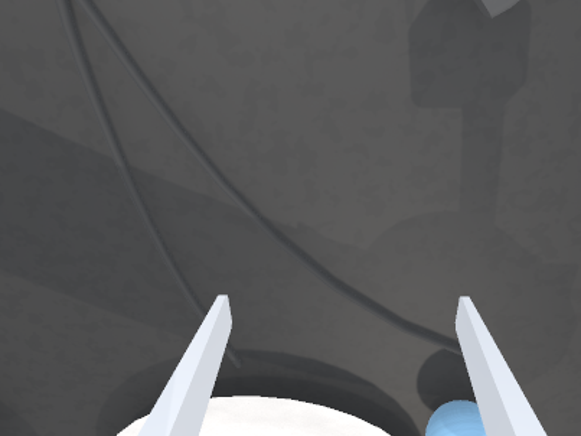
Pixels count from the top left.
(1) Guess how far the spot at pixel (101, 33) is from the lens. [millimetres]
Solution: 155mm
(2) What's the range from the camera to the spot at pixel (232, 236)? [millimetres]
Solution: 198mm
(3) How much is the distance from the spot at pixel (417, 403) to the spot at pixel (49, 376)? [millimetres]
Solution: 213mm
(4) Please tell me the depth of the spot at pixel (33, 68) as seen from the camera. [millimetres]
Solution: 169mm
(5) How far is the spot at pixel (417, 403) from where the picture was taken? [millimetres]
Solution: 245mm
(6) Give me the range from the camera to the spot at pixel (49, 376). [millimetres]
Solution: 265mm
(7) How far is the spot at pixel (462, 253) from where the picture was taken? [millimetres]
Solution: 187mm
